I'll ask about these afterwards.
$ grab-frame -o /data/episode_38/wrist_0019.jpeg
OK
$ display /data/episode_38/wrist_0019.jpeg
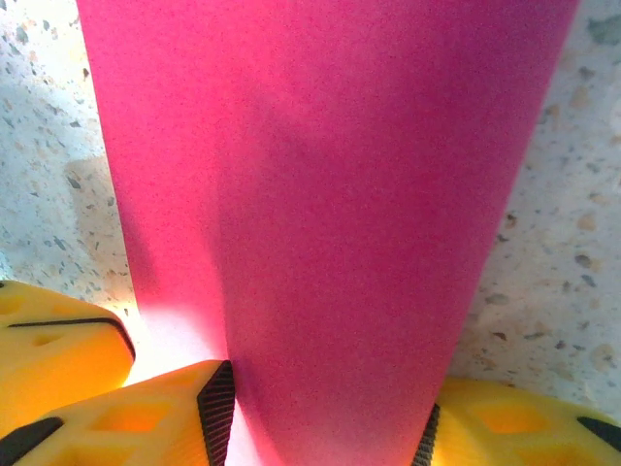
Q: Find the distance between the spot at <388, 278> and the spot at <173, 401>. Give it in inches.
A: 2 inches
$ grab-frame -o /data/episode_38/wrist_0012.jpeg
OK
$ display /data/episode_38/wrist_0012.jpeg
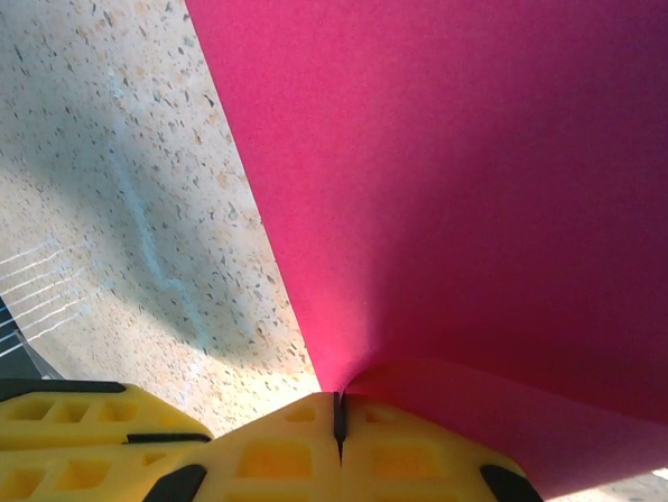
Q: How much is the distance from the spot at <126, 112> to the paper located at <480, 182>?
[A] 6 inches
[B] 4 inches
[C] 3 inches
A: [B]
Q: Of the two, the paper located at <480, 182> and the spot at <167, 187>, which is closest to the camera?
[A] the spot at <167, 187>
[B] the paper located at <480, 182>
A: [B]
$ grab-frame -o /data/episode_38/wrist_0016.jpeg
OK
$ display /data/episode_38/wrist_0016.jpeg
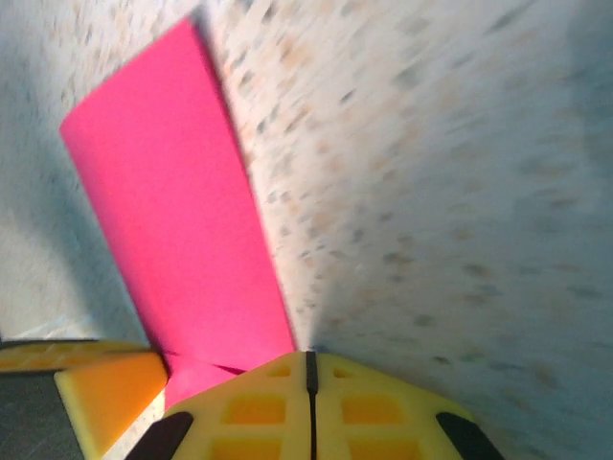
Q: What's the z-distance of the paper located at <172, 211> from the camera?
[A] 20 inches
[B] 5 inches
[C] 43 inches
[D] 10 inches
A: [B]
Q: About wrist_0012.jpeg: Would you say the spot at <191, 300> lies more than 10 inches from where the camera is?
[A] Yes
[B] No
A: [B]
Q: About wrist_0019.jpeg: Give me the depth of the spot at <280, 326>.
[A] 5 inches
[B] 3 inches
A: [B]
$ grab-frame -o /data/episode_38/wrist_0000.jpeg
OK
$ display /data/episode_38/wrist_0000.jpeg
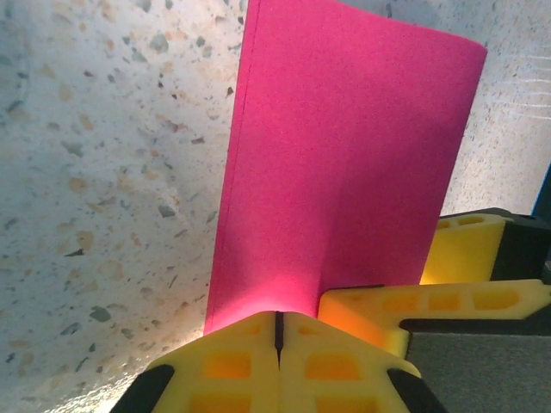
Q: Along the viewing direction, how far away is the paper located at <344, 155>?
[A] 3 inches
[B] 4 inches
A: [B]
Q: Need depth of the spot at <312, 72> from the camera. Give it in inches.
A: 4 inches
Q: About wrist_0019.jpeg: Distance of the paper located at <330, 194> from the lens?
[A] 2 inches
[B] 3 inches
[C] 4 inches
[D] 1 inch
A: [B]
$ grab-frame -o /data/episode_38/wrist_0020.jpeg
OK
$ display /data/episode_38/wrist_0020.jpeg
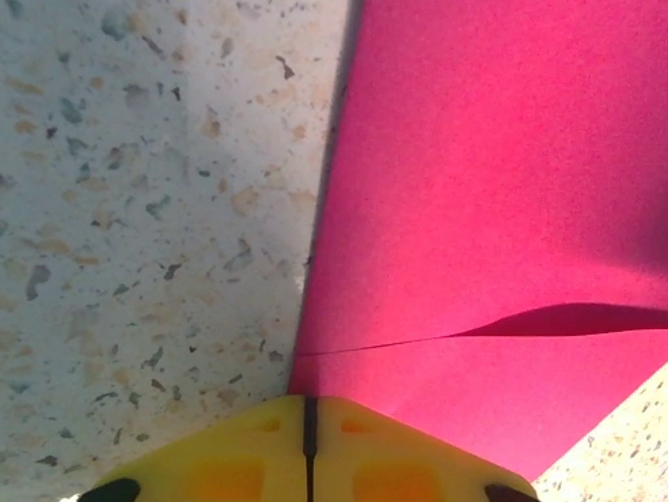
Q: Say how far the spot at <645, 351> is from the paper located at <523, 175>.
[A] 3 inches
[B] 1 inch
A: [A]
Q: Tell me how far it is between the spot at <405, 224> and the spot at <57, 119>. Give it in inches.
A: 2 inches
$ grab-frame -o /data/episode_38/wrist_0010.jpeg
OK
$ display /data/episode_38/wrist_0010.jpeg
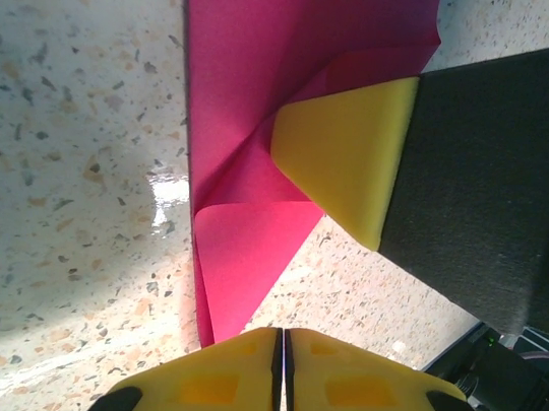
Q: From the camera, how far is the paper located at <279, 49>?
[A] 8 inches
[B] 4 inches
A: [B]
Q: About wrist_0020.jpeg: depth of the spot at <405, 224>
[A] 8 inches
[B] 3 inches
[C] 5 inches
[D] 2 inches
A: [B]
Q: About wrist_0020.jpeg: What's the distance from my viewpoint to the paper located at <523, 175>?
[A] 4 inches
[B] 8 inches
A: [A]
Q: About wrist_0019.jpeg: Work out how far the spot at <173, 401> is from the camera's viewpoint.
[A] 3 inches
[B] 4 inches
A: [A]
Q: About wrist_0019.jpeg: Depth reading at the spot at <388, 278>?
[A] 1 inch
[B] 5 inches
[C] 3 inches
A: [C]
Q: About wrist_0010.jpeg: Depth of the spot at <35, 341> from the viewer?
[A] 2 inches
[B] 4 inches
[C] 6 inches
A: [B]
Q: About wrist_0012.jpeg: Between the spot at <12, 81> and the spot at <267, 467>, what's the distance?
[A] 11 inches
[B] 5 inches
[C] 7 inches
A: [C]
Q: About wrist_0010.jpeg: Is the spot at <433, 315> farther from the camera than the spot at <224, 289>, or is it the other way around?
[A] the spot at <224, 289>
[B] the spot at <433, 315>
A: [B]
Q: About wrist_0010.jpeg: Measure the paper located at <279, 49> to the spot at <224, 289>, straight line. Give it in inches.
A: 3 inches
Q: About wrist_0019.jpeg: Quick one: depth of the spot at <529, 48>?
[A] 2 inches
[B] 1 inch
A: [A]
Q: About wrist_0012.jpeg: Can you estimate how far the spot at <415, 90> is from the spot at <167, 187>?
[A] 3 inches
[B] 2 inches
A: [A]
